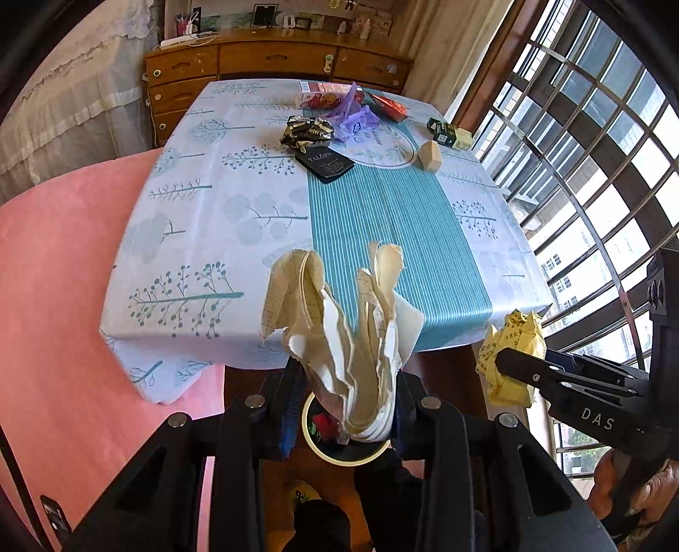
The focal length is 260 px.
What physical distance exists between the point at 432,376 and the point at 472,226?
2.394 ft

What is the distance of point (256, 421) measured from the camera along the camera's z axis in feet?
0.23

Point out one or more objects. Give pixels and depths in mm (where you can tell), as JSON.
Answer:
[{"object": "black card", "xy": [325, 164], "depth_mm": 348}, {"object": "pink cover", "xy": [55, 276]}, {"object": "yellow paper", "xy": [521, 331], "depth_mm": 165}, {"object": "table", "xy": [212, 221], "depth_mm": 275}, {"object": "purple bag", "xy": [352, 117], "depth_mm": 353}, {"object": "crumpled black wrapper", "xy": [306, 133], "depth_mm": 322}]

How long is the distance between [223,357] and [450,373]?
93.9 cm

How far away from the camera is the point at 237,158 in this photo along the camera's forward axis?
0.33 metres

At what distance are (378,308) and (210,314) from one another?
0.19m

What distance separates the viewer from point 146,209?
10.36 inches

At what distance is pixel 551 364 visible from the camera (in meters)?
0.12

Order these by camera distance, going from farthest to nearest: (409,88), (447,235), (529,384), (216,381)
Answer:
(409,88) → (216,381) → (447,235) → (529,384)

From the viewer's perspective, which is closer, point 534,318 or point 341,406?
point 341,406

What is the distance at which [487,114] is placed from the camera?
780 mm

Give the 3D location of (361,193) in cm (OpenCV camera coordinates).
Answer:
(3.3, -13.0, 34.6)

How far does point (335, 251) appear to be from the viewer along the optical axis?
0.29 meters

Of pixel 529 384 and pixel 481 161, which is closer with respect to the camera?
pixel 529 384

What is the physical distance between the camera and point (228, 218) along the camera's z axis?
281 millimetres

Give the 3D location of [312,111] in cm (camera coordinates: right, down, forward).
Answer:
(-5.2, -35.4, 44.1)

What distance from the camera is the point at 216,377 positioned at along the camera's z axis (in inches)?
16.37

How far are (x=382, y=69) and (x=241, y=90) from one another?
29.82 inches
